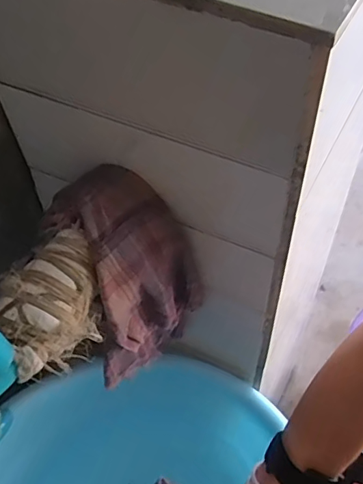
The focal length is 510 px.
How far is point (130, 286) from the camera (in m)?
0.428
